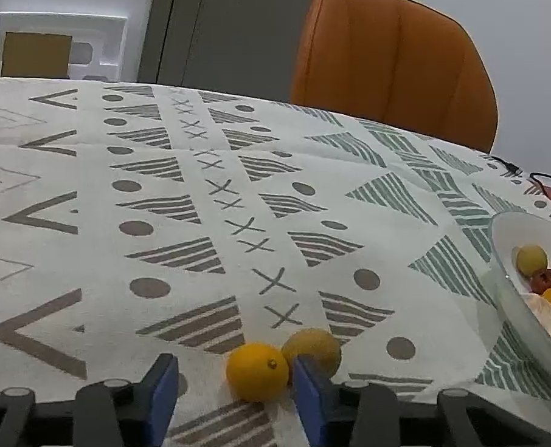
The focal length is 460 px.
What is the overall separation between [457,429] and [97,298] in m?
0.15

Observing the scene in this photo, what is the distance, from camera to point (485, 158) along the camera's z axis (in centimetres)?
55.7

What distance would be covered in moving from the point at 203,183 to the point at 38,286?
137 mm

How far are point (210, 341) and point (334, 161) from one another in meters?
0.23

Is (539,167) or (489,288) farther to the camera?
(539,167)

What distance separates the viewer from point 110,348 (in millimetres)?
169

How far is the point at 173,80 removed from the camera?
1.57m

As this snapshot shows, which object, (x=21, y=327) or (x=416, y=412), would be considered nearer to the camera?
(x=416, y=412)

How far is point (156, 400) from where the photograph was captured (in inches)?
3.86

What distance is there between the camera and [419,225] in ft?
1.09

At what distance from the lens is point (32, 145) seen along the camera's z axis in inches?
10.75

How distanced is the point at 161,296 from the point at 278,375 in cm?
6.4

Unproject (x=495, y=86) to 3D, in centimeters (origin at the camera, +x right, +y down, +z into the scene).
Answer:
(64.3, -40.5, 116.7)

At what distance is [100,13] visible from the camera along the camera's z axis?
4.394 feet

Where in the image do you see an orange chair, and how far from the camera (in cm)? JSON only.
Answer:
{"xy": [395, 58], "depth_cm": 76.0}

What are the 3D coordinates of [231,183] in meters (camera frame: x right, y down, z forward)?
(-0.029, -0.027, 0.301)

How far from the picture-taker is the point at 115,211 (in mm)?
239

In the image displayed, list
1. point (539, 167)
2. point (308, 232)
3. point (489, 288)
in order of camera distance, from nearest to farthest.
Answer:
point (308, 232) → point (489, 288) → point (539, 167)

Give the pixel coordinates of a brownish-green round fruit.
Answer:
(312, 351)
